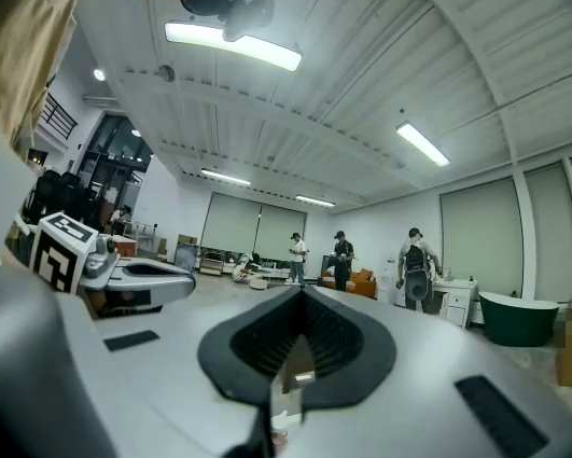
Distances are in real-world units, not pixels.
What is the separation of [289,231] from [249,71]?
15.680 ft

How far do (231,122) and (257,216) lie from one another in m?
3.52

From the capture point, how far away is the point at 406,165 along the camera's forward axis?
2.31 m

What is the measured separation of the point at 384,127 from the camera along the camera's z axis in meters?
1.65

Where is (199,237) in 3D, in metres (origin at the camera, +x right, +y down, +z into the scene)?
(-2.717, 0.309, 4.944)

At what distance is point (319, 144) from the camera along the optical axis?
7.780ft

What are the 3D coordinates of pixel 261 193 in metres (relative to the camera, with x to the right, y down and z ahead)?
(-0.850, -1.190, 5.422)

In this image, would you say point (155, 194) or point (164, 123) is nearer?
point (164, 123)

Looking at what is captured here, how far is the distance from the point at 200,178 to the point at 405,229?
6.07 metres

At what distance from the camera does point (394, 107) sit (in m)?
1.29

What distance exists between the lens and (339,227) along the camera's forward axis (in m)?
5.37

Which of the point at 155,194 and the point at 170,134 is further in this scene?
the point at 155,194

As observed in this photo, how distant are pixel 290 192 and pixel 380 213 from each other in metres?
2.72

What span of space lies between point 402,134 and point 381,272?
2.98 meters

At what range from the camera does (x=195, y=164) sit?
393.2 centimetres

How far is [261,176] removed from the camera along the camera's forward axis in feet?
12.05

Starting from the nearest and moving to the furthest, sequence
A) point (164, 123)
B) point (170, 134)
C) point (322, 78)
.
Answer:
1. point (322, 78)
2. point (164, 123)
3. point (170, 134)

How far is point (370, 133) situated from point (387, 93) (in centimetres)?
68.8

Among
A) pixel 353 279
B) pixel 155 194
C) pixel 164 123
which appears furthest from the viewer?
pixel 155 194

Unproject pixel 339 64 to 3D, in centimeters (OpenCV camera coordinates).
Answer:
(45.9, -151.0, 100.6)

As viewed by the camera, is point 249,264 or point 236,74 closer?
point 236,74

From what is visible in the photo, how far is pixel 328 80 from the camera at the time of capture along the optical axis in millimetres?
1218

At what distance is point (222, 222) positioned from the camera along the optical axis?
518.7cm
